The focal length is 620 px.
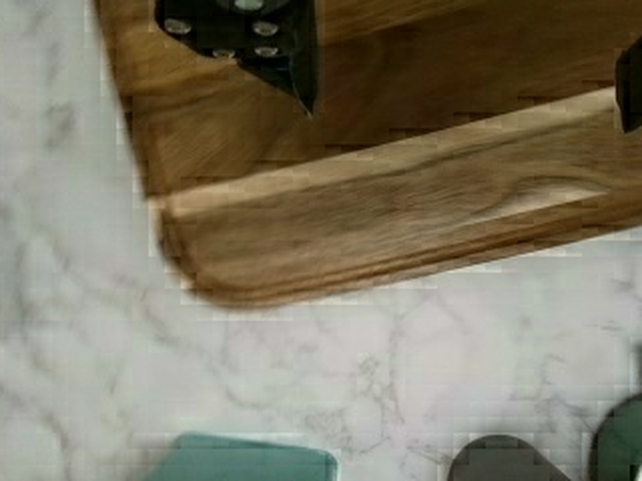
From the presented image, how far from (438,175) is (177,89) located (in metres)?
0.18

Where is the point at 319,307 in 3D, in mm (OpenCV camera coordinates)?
(-1, 45, 415)

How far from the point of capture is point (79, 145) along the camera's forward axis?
0.43m

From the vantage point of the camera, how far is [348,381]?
1.359 ft

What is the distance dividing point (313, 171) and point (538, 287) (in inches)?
6.53

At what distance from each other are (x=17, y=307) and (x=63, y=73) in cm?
16.3

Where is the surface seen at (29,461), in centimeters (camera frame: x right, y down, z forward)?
(-19.9, 15.1, 43.3)

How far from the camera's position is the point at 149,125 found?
41.1 centimetres

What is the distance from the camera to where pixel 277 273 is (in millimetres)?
405

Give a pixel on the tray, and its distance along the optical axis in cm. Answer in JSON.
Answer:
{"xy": [430, 215], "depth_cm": 39.8}

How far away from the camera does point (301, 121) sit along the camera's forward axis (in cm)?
40.1

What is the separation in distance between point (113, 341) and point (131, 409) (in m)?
0.05

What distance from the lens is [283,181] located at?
40.3 cm

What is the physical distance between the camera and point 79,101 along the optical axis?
428 millimetres

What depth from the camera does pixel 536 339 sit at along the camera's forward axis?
0.40m
